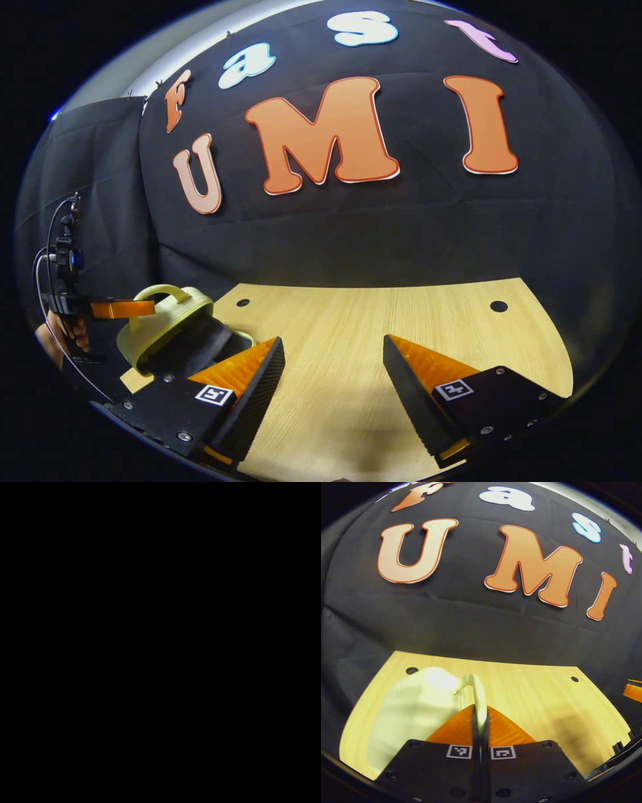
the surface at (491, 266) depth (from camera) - 0.47 m
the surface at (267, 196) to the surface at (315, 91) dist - 0.35 m
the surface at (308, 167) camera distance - 0.50 m
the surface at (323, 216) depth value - 0.56 m
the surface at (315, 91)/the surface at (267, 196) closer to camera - the surface at (315, 91)
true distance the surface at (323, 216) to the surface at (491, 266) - 0.51 m
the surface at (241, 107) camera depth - 0.47 m
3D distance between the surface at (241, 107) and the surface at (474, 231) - 0.74 m
